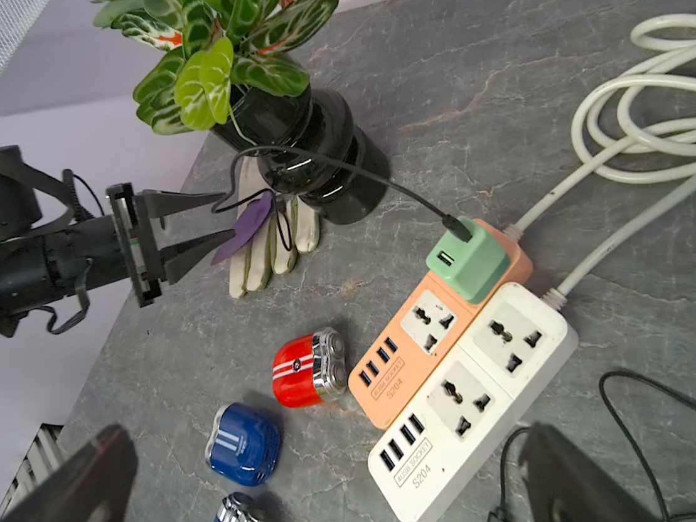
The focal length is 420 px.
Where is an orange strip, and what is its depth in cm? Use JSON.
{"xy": [403, 351], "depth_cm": 31.3}
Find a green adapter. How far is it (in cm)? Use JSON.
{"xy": [469, 256], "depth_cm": 26.5}
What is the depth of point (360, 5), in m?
0.618
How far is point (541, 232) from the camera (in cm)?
31.9
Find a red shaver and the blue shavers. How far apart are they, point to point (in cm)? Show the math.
Red shaver: at (294, 374), depth ≈ 36.1 cm
Blue shavers: at (243, 443), depth ≈ 36.5 cm
Gap across the image ≈ 7.3 cm
Depth gap = 36.5 - 36.1 = 0.4 cm
Total distance = sqrt(gap across the image^2 + depth gap^2) = sqrt(7.3^2 + 0.4^2) = 7.3 cm
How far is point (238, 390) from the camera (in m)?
0.439
